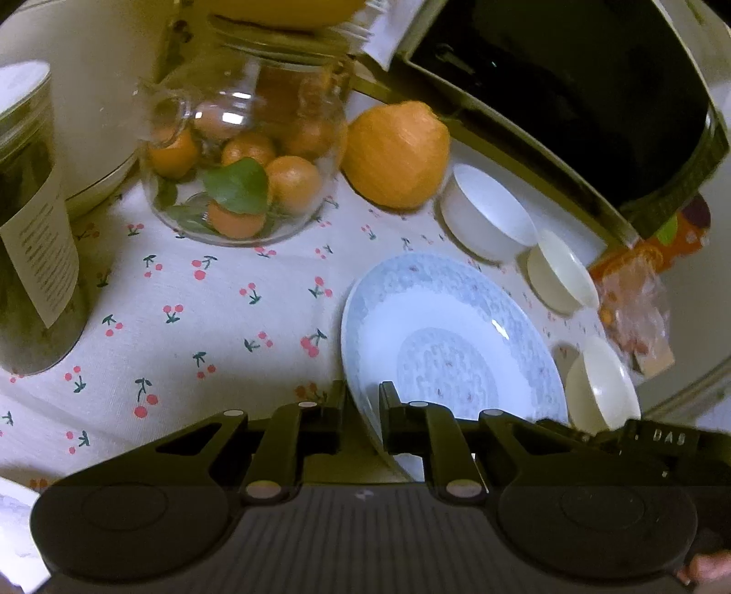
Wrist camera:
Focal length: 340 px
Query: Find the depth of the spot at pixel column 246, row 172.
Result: 6.3 inches
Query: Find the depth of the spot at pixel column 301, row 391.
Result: 6.2 inches
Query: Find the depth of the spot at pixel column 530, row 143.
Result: 11.5 inches
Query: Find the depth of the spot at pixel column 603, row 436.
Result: 5.9 inches
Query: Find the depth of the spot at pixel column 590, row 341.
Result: 10.2 inches
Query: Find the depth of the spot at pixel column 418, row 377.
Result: 7.4 inches
